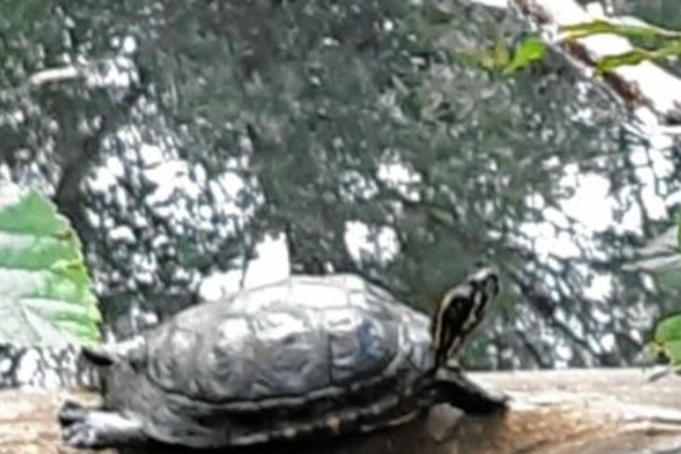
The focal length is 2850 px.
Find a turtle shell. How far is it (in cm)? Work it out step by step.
Pixel: (279, 363)
Opposite edges: (106, 388), (430, 341)
Apparent span = sqrt((430 - 106)**2 + (388 - 341)**2) = 327 px
Real span ~ 21.5 cm
Distance from the camera = focal length * real span / apparent span = 2850 * 21.5 / 327 = 187.4 cm
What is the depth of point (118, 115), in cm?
238.3
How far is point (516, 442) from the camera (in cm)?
184.0
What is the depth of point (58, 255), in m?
0.912
